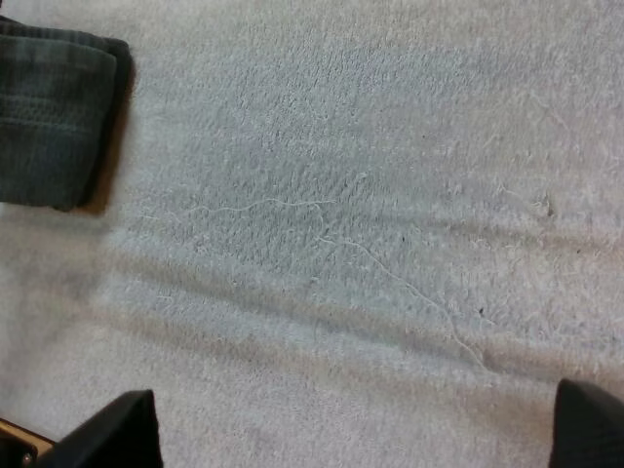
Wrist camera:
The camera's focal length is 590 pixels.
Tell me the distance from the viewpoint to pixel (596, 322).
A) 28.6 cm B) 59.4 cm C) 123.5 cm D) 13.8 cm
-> A)
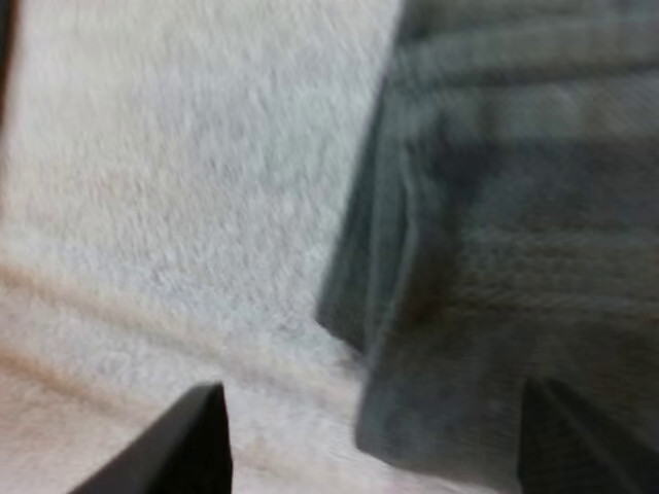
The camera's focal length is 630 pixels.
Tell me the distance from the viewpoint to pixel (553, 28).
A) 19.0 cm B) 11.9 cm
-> A)
